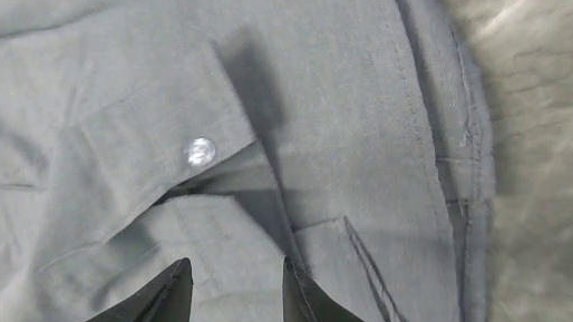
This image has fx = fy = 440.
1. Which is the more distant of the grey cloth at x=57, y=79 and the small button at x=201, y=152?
grey cloth
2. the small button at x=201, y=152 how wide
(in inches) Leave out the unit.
0.5
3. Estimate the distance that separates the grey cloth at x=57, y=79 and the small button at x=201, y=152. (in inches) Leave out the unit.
5.2
